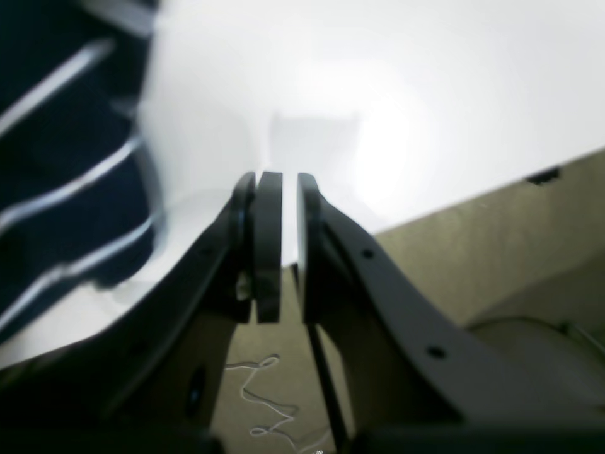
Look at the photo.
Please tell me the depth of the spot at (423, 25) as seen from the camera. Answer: 12.3 centimeters
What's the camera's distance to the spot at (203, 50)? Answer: 11.7 centimeters
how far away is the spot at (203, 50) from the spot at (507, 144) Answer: 12.7 centimeters
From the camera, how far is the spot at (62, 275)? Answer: 15.1 centimeters
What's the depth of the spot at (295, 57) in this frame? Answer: 12.3 centimeters
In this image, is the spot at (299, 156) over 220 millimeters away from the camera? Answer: no
